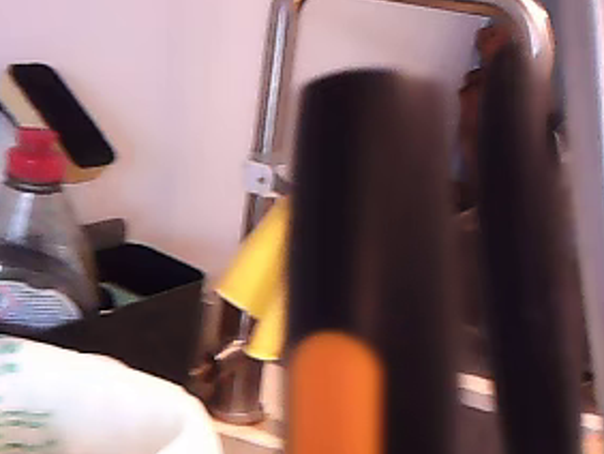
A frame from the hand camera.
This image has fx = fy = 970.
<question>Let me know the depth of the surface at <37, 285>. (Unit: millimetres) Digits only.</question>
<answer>538</answer>
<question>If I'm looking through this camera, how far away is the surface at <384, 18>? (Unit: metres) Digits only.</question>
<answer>1.048</answer>
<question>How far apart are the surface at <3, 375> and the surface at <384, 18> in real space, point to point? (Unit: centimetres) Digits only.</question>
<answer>66.3</answer>
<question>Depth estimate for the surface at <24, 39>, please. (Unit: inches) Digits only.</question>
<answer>23.3</answer>
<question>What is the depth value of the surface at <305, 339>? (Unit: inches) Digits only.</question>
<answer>3.4</answer>
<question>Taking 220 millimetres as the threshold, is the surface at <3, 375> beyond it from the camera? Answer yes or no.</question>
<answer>Yes</answer>
